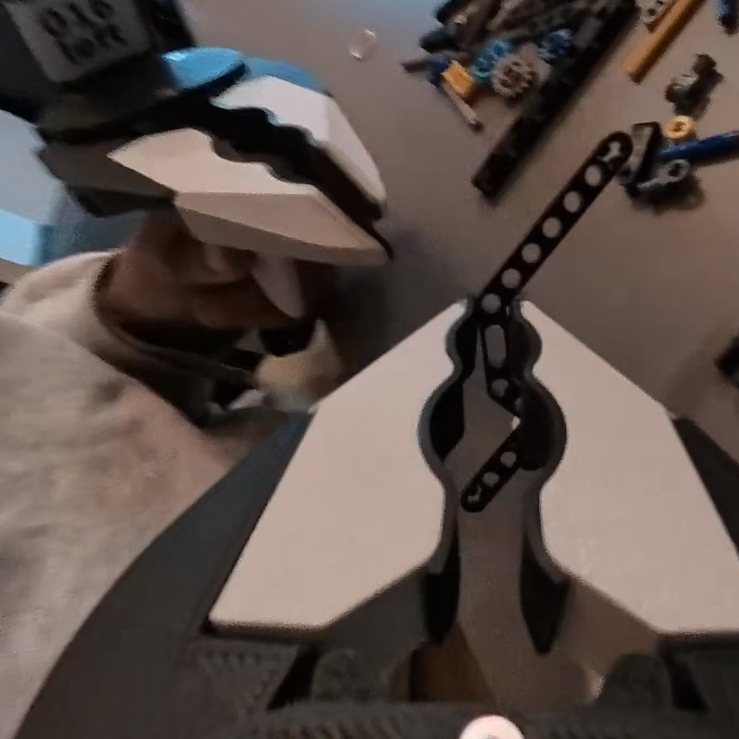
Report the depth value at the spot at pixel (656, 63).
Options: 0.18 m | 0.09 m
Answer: 0.18 m
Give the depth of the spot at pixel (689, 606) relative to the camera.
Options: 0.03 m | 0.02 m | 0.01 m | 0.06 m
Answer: 0.06 m
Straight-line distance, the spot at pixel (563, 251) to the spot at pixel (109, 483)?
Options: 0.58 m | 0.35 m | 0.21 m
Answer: 0.21 m
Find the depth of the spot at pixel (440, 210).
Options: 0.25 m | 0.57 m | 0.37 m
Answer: 0.25 m
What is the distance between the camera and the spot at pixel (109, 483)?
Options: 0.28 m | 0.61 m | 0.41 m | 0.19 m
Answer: 0.28 m
